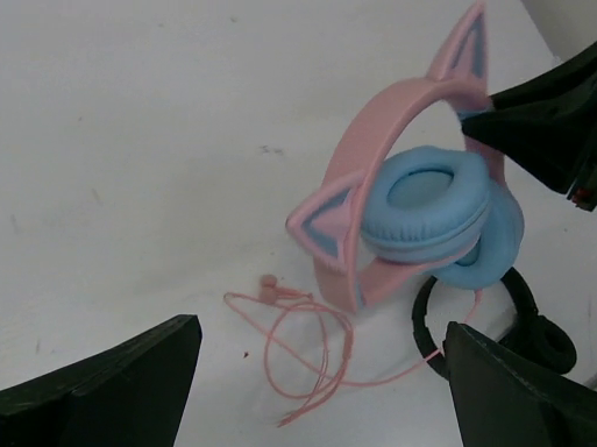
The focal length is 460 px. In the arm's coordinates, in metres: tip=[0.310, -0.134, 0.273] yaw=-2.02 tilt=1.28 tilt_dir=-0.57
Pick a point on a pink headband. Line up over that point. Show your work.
Pink headband: at (455, 79)
Spot straight below the gripper: (203, 404)
Error right in the image ~ 0.084 m
Error up in the image ~ 0.158 m
Image right, in the arm's axes = (cos(yaw), sin(yaw)) = (cos(-2.02), sin(-2.02)) = (-0.434, -0.901)
Image up, in the arm's axes = (-sin(yaw), cos(yaw)) = (0.901, -0.434)
Move = error right * image right + error up * image up = 0.084 * (-0.434, -0.901) + 0.158 * (0.901, -0.434) = (0.106, -0.144) m
Target = tip + move = (0.310, -0.134) + (0.106, -0.144) = (0.416, -0.278) m
Distance to move = sqrt(0.106**2 + (-0.144)**2) = 0.179 m
Lined up before moving (within 0.02 m)? 0.179 >= 0.02, so no
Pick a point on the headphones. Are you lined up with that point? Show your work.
Headphones: at (434, 211)
Spot straight below the gripper: (203, 404)
Error right in the image ~ 0.085 m
Error up in the image ~ 0.090 m
Image right, in the arm's axes = (cos(yaw), sin(yaw)) = (cos(-2.02), sin(-2.02)) = (-0.434, -0.901)
Image up, in the arm's axes = (-sin(yaw), cos(yaw)) = (0.901, -0.434)
Move = error right * image right + error up * image up = 0.085 * (-0.434, -0.901) + 0.090 * (0.901, -0.434) = (0.044, -0.116) m
Target = tip + move = (0.310, -0.134) + (0.044, -0.116) = (0.354, -0.250) m
Distance to move = sqrt(0.044**2 + (-0.116)**2) = 0.124 m
Lined up (within 0.02 m)? 0.124 >= 0.02, so no
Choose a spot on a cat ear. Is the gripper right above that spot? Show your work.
Cat ear: at (320, 221)
Spot straight below the gripper: (203, 404)
Error right in the image ~ 0.014 m
Error up in the image ~ 0.062 m
Image right, in the arm's axes = (cos(yaw), sin(yaw)) = (cos(-2.02), sin(-2.02)) = (-0.434, -0.901)
Image up, in the arm's axes = (-sin(yaw), cos(yaw)) = (0.901, -0.434)
Move = error right * image right + error up * image up = 0.014 * (-0.434, -0.901) + 0.062 * (0.901, -0.434) = (0.050, -0.040) m
Target = tip + move = (0.310, -0.134) + (0.050, -0.040) = (0.360, -0.174) m
Distance to move = sqrt(0.050**2 + (-0.040)**2) = 0.064 m
Lined up (within 0.02 m)? 0.064 >= 0.02, so no
